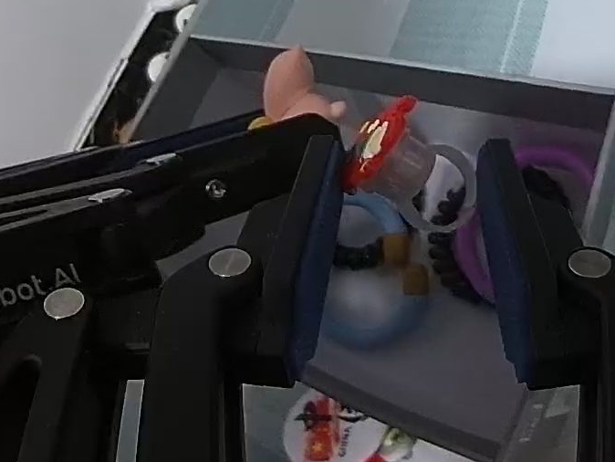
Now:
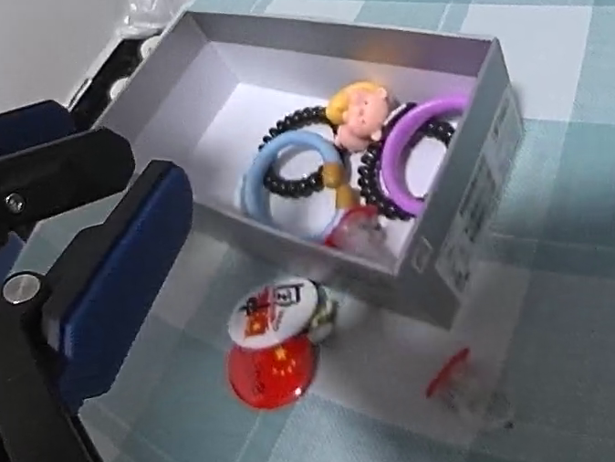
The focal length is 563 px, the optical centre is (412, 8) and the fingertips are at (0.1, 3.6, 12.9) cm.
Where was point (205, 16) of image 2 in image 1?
[215, 45]
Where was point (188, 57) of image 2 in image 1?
[202, 90]
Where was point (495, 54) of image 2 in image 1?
out of view
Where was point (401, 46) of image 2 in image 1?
[491, 93]
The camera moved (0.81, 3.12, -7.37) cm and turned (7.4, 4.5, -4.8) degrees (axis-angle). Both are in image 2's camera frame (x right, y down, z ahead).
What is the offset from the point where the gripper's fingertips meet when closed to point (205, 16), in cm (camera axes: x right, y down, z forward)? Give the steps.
Same point in image 1: (215, 45)
Lens distortion: small
Corrected for the turn = (215, 45) rotated by (-7.4, -4.5, 4.8) degrees = (155, 102)
Shift in y = 102 − 16 = 86 px
Pixels from centre = 102 − 8 = 94 px
Depth = (focal length × move down − pixels from centre × move ahead) ÷ shift = (563 × 3.12 − 94 × (-7.37)) ÷ 86 = (1756.56 − (-692.78)) ÷ 86 = 2449.34 ÷ 86 = 28.5 cm
Right of the camera ≈ -11.0 cm
Down from the camera ≈ 0.4 cm
Offset = (right, down, depth) − fingertips = (-11.0, 0.4, 28.5) − (0.1, 3.6, 12.9) = (-11.1, -3.2, 15.6) cm
Would closing now pinch that exact spot? no
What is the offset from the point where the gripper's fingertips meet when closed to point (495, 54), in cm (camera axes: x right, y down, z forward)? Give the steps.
Same point in image 1: out of view, so can't triangulate
Estimated depth ≈ 20.5 cm
Right of the camera = (x − centre x) × depth ÷ focal length = (495 − 412) × 20.5 ÷ 563 = 3.0 cm
Down from the camera = (y − centre y) × depth ÷ focal length = (54 − 8) × 20.5 ÷ 563 = 1.7 cm
Offset = (right, down, depth) − fingertips = (3.0, 1.7, 20.5) − (0.1, 3.6, 12.9) = (2.9, -1.9, 7.6) cm
Would closing now pinch that exact spot? no
